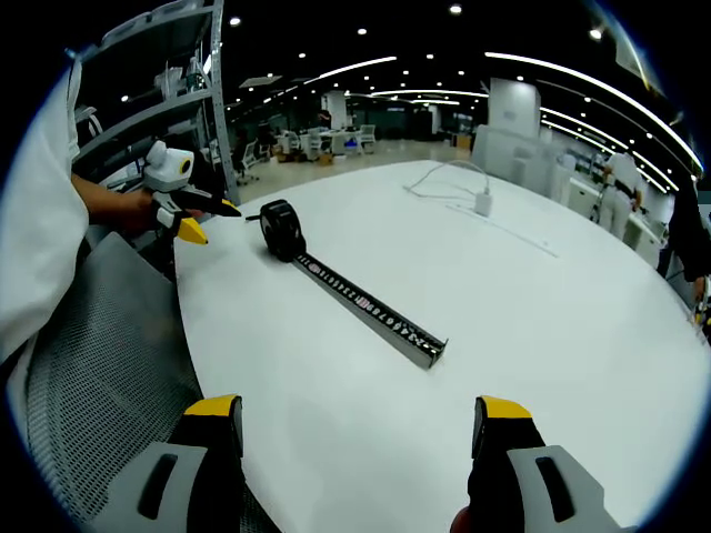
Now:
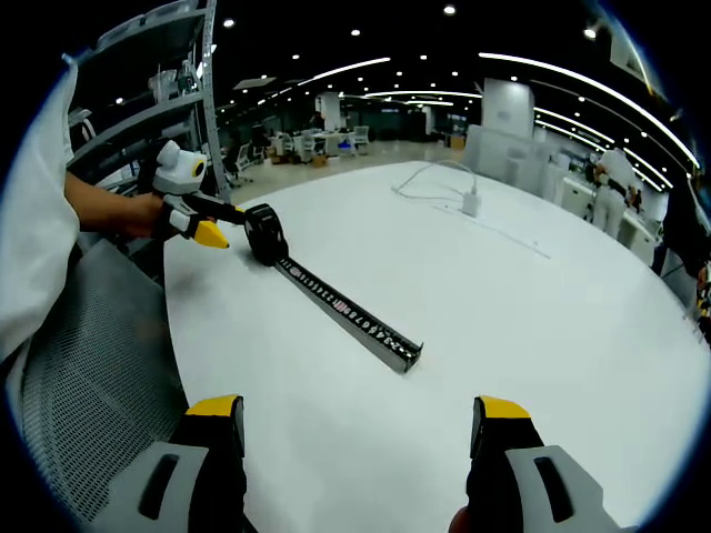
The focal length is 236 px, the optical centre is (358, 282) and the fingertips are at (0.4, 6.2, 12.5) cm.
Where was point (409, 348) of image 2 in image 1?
[433, 344]
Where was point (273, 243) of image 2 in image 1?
[291, 240]
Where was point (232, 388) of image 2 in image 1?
[237, 387]
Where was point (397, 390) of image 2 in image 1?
[414, 387]
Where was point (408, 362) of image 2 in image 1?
[433, 358]
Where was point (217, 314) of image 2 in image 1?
[230, 310]
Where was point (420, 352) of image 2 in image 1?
[444, 348]
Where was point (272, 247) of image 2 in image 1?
[290, 243]
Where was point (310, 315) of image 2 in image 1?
[329, 312]
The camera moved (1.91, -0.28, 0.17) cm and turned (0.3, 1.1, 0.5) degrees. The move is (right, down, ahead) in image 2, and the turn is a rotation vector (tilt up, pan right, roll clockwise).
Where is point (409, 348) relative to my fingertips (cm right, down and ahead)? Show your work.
Same point in image 1: (433, 344)
Lens distortion: too large to triangulate
Estimated depth: about 20.7 cm
Right of the camera: about 4.7 cm
Down from the camera: about 6.1 cm
From the fingertips = (right, down, depth) - fingertips = (4.7, 6.1, 20.7) - (0.4, 6.2, 12.5) = (4.3, -0.1, 8.2) cm
Between the fingers? no
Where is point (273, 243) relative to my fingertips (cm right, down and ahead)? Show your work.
Same point in image 1: (291, 240)
Lens distortion: too large to triangulate
Estimated depth: about 32.6 cm
Right of the camera: about -12.4 cm
Down from the camera: about -5.7 cm
From the fingertips = (right, down, depth) - fingertips = (-12.4, -5.7, 32.6) - (0.4, 6.2, 12.5) = (-12.8, -11.9, 20.1) cm
Between the fingers? no
